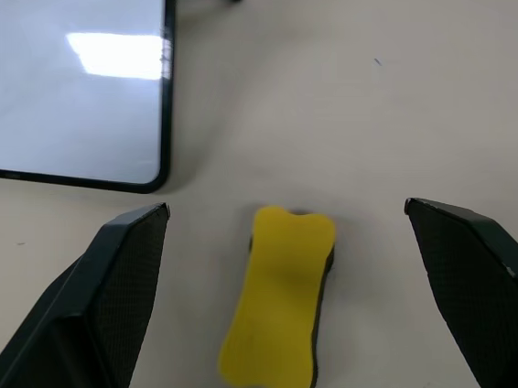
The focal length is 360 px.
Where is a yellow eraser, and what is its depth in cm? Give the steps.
Position in the image: (267, 352)
Opposite edges: (240, 295), (320, 310)
Size in the image = sqrt((320 - 240)^2 + (310 - 295)^2) = 81 px
Real size ≈ 3.1 cm
Depth = focal length * real size / size in the image = 360 * 3.1 / 81 = 13.8 cm
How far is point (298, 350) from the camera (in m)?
0.133
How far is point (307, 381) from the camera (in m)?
0.130
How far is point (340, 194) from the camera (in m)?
0.156
